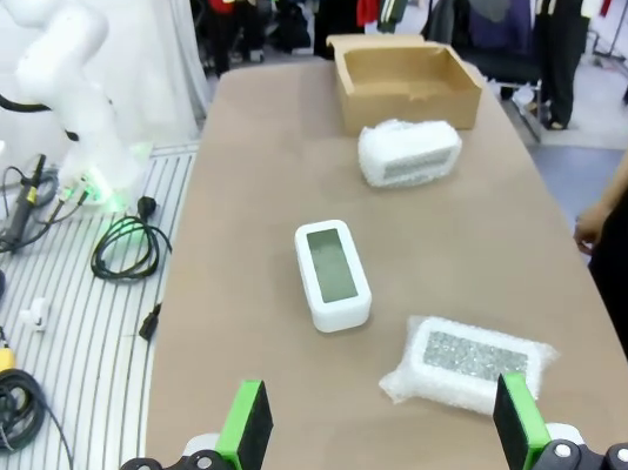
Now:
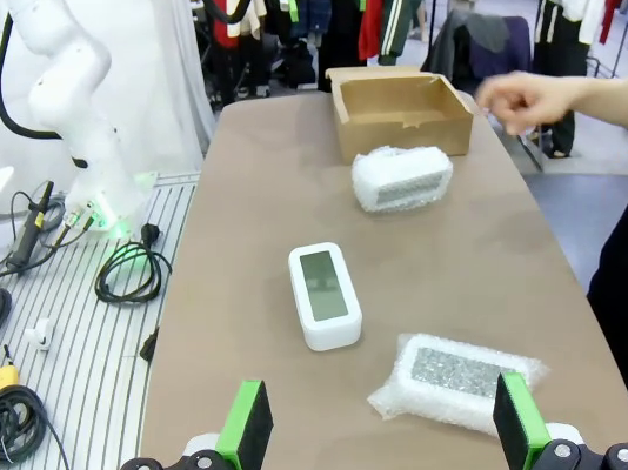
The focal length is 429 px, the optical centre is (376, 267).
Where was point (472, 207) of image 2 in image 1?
[479, 183]
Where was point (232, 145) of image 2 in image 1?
[231, 115]
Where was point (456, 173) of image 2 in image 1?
[464, 148]
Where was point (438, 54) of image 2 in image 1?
[436, 21]
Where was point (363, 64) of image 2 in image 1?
[362, 30]
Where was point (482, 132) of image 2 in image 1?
[490, 106]
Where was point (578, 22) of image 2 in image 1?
out of view
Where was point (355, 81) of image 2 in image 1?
[359, 50]
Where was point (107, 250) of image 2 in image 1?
[103, 225]
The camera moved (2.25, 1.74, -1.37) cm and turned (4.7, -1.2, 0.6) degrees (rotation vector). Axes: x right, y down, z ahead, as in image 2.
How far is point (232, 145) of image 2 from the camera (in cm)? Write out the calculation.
Match in image 1: (231, 115)
Lens distortion: too large to triangulate
Depth ~ 81.2 cm
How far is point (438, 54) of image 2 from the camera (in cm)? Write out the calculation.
Match in image 1: (436, 21)
Lens distortion: too large to triangulate
Depth ~ 219.9 cm
